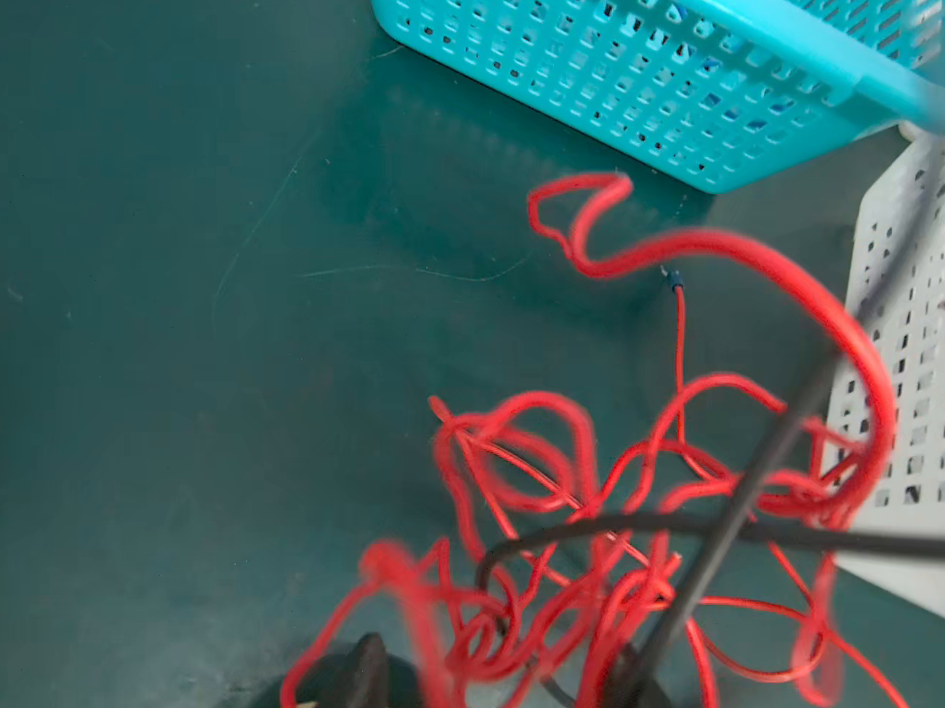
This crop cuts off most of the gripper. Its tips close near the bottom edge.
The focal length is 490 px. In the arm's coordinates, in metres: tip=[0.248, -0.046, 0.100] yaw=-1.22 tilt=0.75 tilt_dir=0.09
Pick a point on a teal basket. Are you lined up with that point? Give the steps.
Teal basket: at (726, 72)
Spot straight below the gripper: (423, 601)
Error right in the picture ~ 0.093 m
Error up in the picture ~ 0.170 m
Picture right, in the arm's axes = (cos(yaw), sin(yaw)) = (cos(-1.22), sin(-1.22)) = (0.344, -0.939)
Picture up, in the arm's axes = (-sin(yaw), cos(yaw)) = (0.939, 0.344)
Move = error right * picture right + error up * picture up = 0.093 * (0.344, -0.939) + 0.170 * (0.939, 0.344) = (0.192, -0.029) m
Target = tip + move = (0.248, -0.046) + (0.192, -0.029) = (0.440, -0.075) m
Length of the move = sqrt(0.192**2 + (-0.029)**2) = 0.194 m
Lined up (within 0.02 m)? 0.194 >= 0.02, so no
